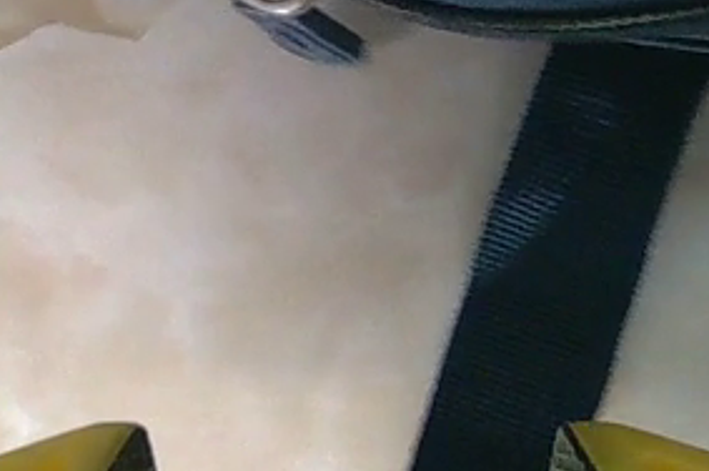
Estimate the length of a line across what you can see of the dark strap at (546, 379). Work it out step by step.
Real size ≈ 2.4 cm
Opposite edges: (446, 348), (601, 396)
Apparent size = sqrt((601 - 446)^2 + (396 - 348)^2) = 162 px
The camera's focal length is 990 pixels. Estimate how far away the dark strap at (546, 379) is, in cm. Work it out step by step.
Distance from the camera = focal length * real size / apparent size = 990 * 2.4 / 162 = 14.7 cm
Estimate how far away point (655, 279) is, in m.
0.147
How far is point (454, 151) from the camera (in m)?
0.155
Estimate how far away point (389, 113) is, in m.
0.158
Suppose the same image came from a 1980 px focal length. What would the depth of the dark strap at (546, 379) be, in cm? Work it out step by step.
Distance from the camera = focal length * real size / apparent size = 1980 * 2.4 / 162 = 29.3 cm
